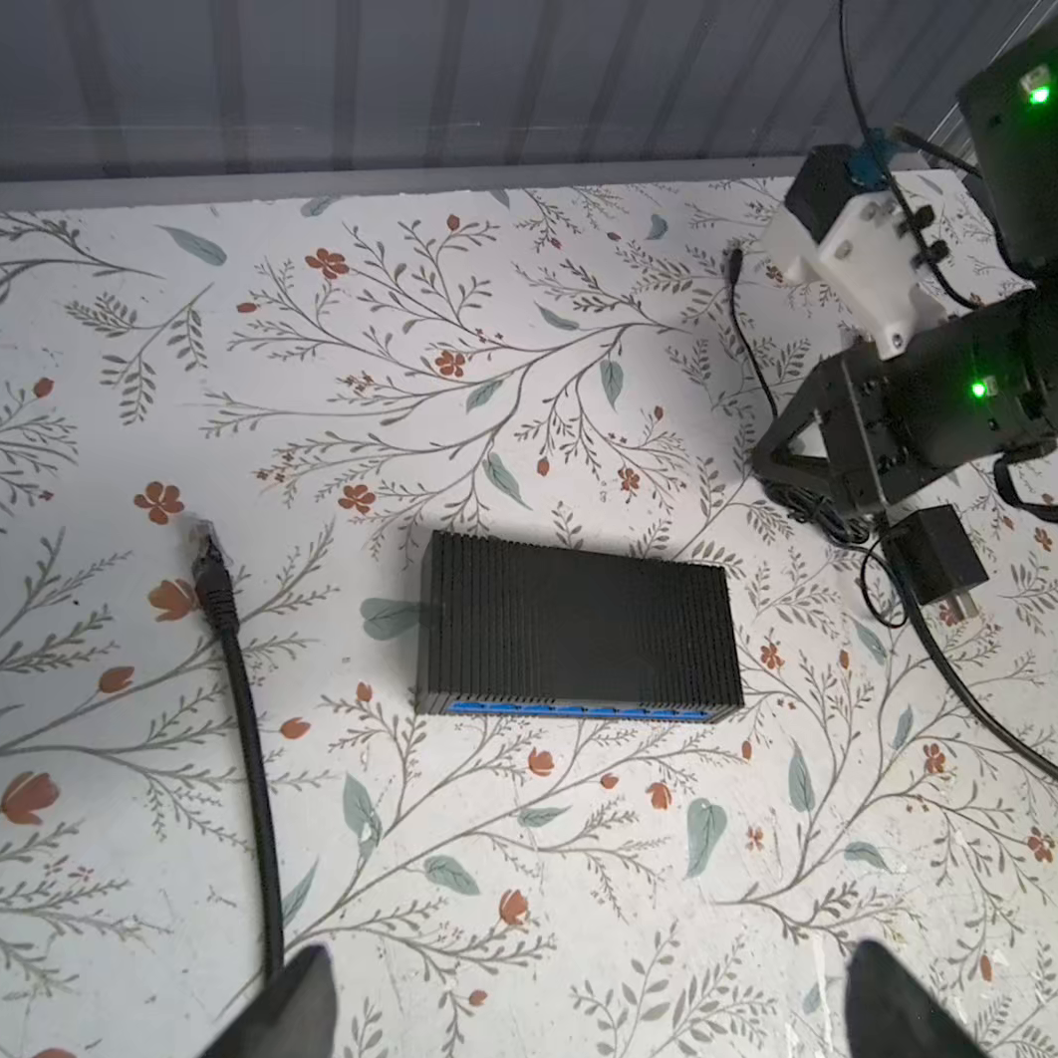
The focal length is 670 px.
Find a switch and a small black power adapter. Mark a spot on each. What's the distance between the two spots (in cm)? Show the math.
Switch: pixel (575, 621), depth ≈ 28.8 cm
Small black power adapter: pixel (935, 559), depth ≈ 38.9 cm
Difference across the image ≈ 20.9 cm
Depth difference = 38.9 - 28.8 = 10.1 cm
Straight-line distance = sqrt(difference across the image^2 + depth difference^2) = sqrt(20.9^2 + 10.1^2) = 23.2 cm
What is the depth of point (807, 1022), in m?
0.284
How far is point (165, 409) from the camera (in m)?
0.281
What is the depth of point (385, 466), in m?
0.310
